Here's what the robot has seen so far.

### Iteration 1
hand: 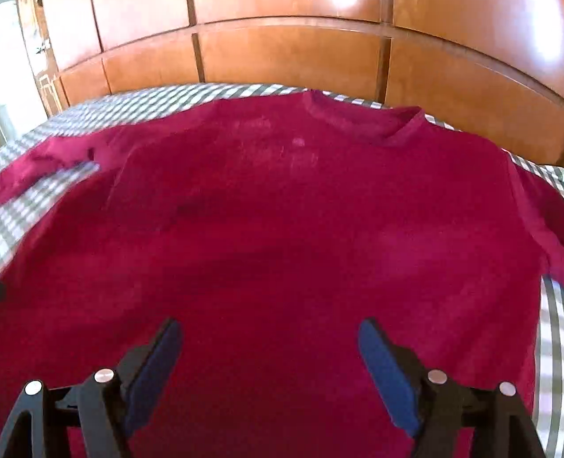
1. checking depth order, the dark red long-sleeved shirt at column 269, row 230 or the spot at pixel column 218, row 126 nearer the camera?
the dark red long-sleeved shirt at column 269, row 230
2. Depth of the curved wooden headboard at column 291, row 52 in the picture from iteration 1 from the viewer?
42.0 cm
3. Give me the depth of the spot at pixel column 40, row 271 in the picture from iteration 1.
14.3 cm

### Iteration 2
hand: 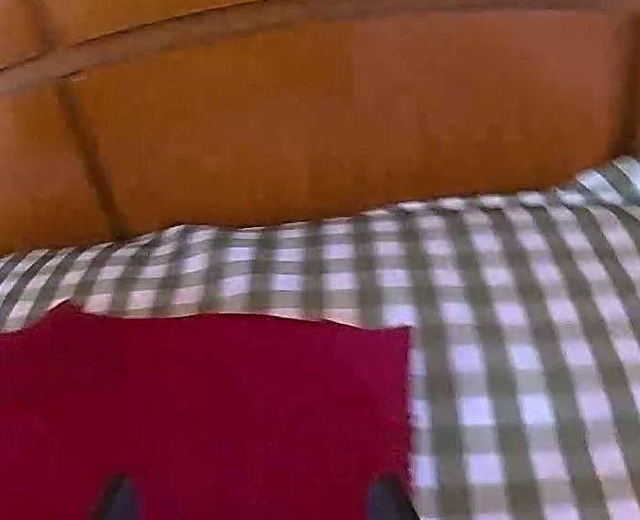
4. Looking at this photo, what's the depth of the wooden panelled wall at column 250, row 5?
31.8 cm
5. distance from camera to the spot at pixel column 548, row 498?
20.1 cm

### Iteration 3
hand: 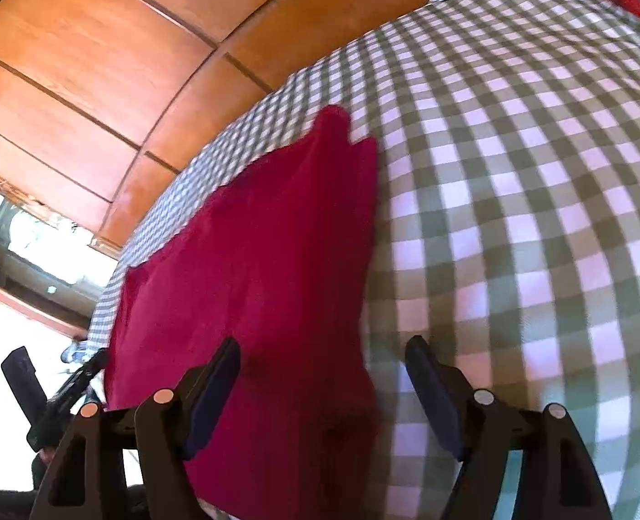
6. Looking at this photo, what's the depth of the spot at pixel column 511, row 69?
13.5 cm
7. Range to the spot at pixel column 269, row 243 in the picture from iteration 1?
16.0 cm
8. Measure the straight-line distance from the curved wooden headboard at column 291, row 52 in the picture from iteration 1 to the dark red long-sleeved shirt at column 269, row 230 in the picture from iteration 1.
41.3 cm
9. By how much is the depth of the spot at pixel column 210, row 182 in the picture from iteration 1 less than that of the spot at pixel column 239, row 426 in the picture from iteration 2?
3.1 cm
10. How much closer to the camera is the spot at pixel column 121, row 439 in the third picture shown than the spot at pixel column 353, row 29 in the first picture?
28.8 cm
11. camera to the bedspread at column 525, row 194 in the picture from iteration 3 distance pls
11.0 cm
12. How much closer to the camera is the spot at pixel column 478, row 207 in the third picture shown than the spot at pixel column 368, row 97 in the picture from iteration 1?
29.1 cm
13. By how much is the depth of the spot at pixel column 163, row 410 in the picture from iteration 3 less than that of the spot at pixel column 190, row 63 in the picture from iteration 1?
44.8 cm
